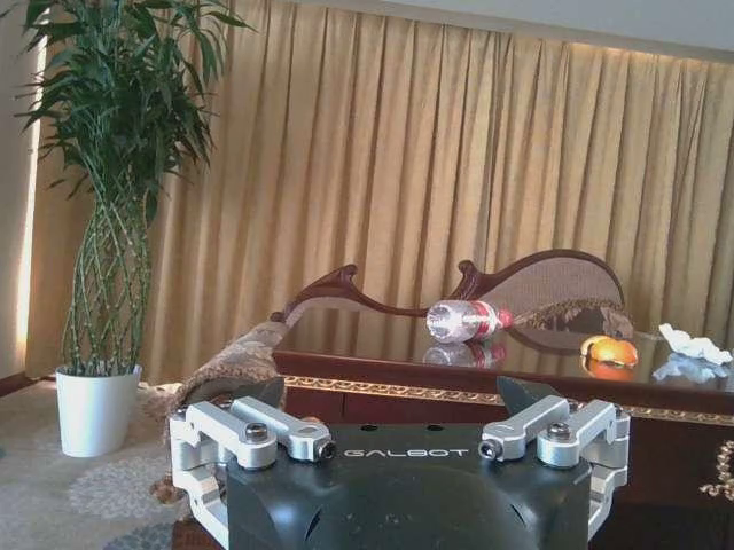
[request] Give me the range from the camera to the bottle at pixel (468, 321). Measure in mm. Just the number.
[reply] 678
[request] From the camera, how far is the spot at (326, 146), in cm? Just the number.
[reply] 259.8
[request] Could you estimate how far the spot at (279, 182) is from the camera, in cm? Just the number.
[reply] 258.8
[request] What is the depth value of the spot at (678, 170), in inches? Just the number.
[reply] 108.3
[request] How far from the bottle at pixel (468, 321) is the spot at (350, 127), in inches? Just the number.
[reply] 85.2
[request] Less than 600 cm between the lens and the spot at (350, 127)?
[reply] Yes.
